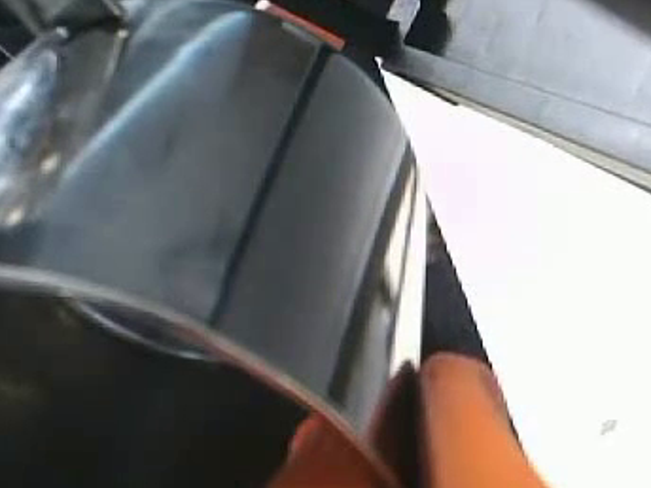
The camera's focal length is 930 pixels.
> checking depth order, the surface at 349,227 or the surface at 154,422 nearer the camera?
The surface at 349,227
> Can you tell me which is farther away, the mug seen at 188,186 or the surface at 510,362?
The surface at 510,362
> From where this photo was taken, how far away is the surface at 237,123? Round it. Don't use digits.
Eleven centimetres
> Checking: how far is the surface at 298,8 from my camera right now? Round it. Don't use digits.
Twenty-six centimetres
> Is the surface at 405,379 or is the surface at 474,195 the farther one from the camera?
The surface at 474,195
